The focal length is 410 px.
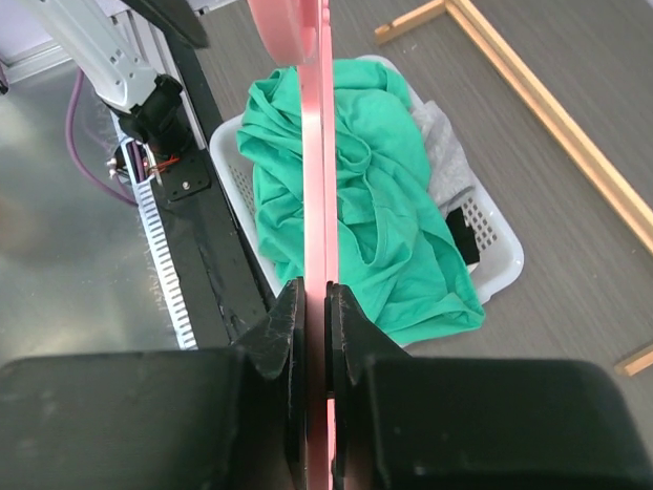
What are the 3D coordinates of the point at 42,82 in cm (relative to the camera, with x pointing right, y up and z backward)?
(-49.8, 28.6, -71.6)

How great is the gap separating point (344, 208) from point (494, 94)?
0.364 metres

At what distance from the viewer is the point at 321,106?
14.0 cm

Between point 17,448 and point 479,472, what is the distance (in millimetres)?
33

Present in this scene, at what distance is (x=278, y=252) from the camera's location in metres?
0.442

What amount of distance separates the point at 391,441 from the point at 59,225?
2.388 feet

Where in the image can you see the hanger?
(315, 148)

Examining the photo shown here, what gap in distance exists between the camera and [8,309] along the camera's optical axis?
1.963 feet

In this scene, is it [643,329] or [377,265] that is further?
[643,329]

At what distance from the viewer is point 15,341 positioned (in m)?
0.582

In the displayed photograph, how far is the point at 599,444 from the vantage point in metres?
0.030

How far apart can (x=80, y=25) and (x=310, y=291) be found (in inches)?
16.97

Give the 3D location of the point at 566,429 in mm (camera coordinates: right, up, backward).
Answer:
(18, -14, -30)

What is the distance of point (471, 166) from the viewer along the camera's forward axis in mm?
590

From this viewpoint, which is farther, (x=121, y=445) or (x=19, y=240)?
(x=19, y=240)

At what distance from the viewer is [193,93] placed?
0.681 m

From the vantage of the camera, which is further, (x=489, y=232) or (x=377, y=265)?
(x=489, y=232)

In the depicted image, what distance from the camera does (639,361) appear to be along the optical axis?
474 millimetres
